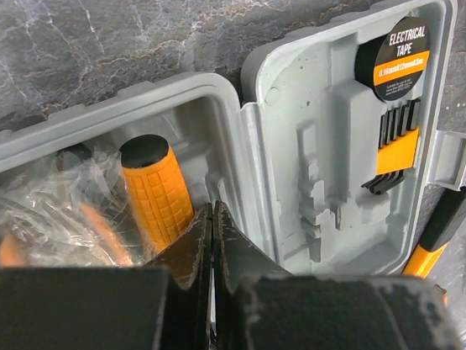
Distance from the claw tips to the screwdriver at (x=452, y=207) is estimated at 253 millimetres.
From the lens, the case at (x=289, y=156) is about 188 millimetres away.
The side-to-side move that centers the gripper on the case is 44 millimetres to the right.
